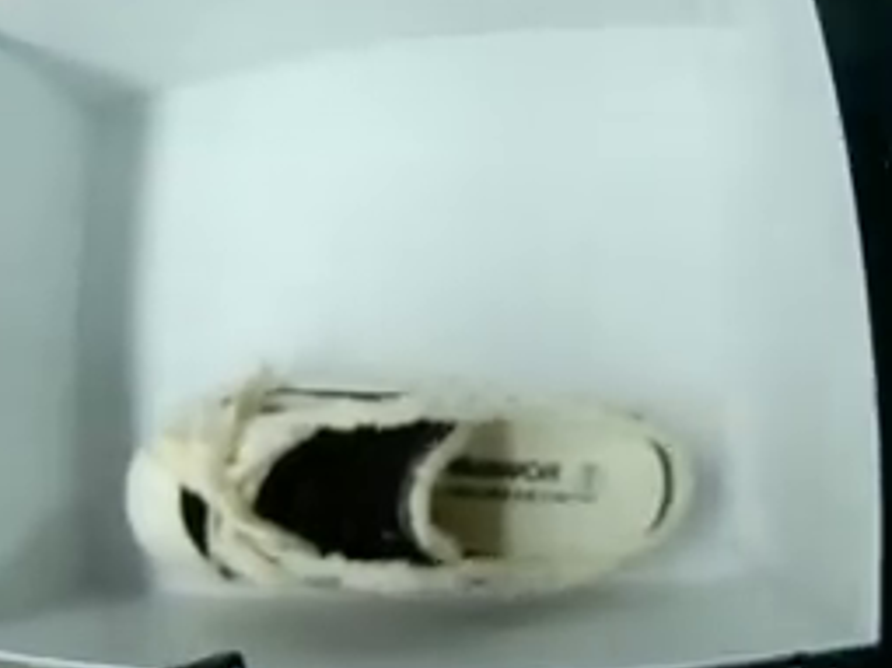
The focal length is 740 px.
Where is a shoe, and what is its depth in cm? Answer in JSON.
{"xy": [288, 487], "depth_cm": 30.0}
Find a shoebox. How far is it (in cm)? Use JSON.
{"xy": [487, 127], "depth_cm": 36.0}
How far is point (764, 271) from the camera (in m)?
0.31
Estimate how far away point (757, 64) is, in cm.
28.1
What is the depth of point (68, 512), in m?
0.35
